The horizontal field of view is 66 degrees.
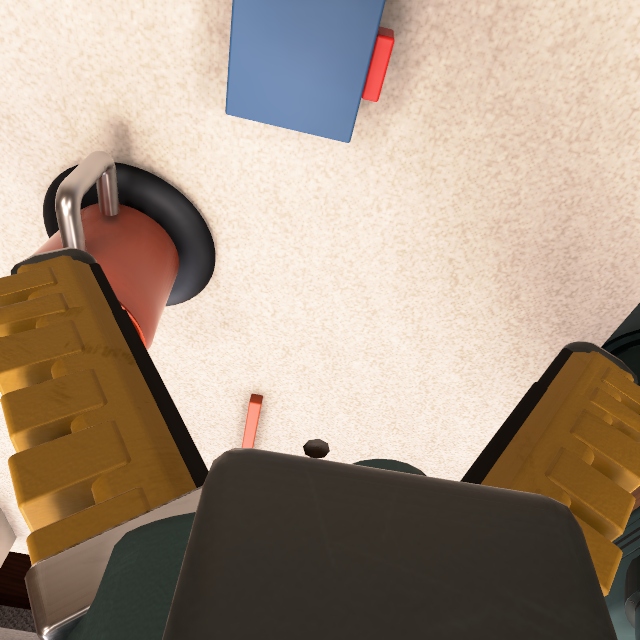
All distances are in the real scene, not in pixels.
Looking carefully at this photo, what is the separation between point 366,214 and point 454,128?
10.3 centimetres

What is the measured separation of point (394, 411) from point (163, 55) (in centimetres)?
46.9

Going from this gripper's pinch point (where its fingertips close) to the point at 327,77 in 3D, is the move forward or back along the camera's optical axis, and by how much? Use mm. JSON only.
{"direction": "forward", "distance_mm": 191}

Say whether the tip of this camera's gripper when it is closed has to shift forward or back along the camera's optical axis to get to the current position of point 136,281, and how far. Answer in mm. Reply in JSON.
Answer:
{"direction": "forward", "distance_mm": 266}

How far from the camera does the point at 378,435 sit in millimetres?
682

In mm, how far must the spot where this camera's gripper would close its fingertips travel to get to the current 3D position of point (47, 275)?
67

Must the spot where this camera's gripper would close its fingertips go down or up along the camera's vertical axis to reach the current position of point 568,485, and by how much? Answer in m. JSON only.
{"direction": "down", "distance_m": 0.025}

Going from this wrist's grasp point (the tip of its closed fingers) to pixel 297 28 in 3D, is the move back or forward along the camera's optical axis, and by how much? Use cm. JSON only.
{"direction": "forward", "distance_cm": 17.4}

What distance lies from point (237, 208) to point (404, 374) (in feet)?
0.92

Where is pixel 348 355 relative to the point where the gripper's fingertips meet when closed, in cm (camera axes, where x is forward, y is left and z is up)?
(44.8, -3.1, -3.7)

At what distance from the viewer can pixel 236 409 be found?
2.202 feet

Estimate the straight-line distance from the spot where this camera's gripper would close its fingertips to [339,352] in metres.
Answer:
0.45

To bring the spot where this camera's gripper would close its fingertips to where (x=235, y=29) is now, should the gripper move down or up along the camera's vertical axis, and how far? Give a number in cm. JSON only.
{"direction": "up", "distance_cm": 18.6}

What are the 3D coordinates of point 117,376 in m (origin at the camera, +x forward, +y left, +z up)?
(0.089, 0.037, -0.010)

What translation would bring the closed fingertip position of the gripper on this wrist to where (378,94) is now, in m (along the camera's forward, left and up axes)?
(0.200, -0.037, 0.156)

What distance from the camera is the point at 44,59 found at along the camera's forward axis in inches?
15.10

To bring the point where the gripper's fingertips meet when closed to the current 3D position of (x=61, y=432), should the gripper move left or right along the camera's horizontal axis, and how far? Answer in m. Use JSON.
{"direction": "left", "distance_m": 0.046}

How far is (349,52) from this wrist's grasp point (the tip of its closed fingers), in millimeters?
250

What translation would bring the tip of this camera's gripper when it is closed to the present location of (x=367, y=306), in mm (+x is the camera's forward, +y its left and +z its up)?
(394, -48, 19)

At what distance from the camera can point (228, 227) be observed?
47.3cm
